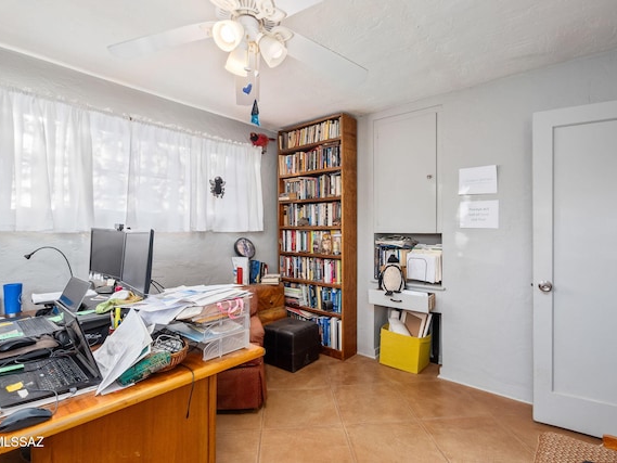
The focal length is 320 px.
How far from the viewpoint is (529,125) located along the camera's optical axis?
2426mm

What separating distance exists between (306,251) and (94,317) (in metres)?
2.27

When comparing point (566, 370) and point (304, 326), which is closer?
point (566, 370)

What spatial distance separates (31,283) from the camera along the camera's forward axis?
81.9 inches

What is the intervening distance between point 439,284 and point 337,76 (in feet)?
6.81

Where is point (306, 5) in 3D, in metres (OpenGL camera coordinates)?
(-0.01, 0.87, -1.23)

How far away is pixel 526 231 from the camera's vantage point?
2.45 meters

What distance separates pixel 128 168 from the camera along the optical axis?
2.51 metres

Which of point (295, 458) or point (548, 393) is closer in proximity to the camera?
point (295, 458)

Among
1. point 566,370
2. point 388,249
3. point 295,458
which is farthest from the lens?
point 388,249

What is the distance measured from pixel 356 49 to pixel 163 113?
1.74 m

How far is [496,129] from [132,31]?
2633mm

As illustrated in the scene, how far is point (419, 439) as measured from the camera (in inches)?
79.6

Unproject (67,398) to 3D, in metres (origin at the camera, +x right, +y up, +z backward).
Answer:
(-0.76, -0.53, -0.98)

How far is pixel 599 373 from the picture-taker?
208 centimetres

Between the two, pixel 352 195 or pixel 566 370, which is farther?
pixel 352 195

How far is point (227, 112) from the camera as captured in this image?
10.4ft

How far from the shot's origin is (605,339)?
2063mm

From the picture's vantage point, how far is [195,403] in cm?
130

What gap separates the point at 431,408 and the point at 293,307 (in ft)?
5.46

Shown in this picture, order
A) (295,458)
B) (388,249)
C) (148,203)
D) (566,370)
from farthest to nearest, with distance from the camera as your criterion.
(388,249), (148,203), (566,370), (295,458)

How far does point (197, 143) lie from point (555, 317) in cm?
314

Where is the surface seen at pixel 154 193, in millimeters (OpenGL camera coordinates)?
(-1319, 324, -2673)
